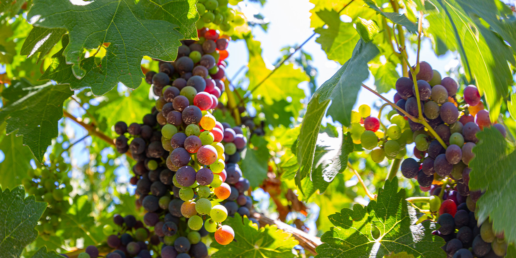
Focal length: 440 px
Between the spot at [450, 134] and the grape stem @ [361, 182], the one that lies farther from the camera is the grape stem @ [361, 182].
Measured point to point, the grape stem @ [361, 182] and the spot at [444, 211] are 81 mm apart.
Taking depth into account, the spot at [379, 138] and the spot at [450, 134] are 52 mm apart.
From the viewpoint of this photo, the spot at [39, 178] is 427 mm away.
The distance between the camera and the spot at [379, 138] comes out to 341 mm.
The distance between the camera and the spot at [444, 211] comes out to 313 mm.
